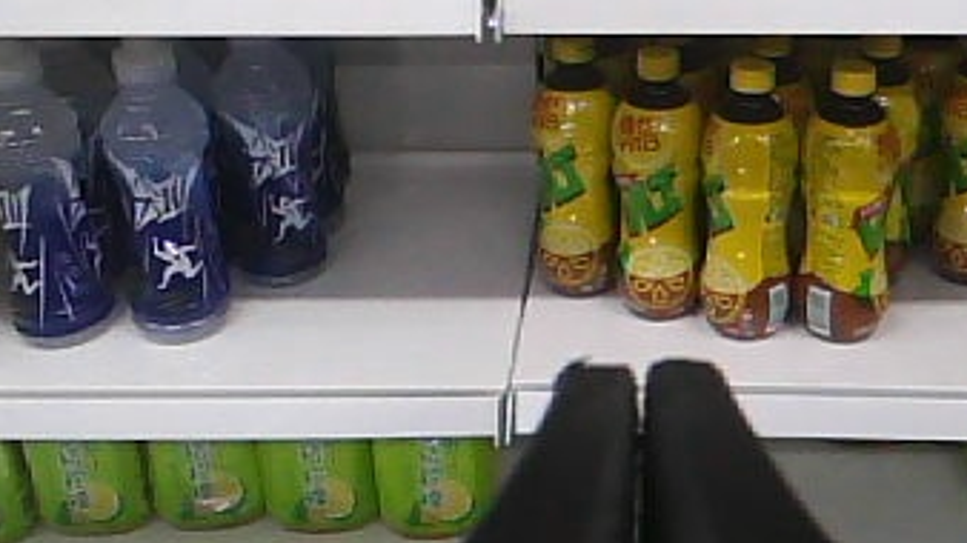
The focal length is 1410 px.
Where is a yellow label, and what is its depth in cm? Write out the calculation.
Position in the image: (851, 164)
Edges: (808, 202), (885, 209)
Size in pixels = sqrt((885 - 808)^2 + (209 - 202)^2) = 77 px
Physical size ≈ 5.2 cm
Depth = focal length * physical size / size in pixels = 1410 * 5.2 / 77 = 95.2 cm
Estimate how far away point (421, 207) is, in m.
1.195
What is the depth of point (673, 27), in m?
0.848
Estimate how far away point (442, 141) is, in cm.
127.6
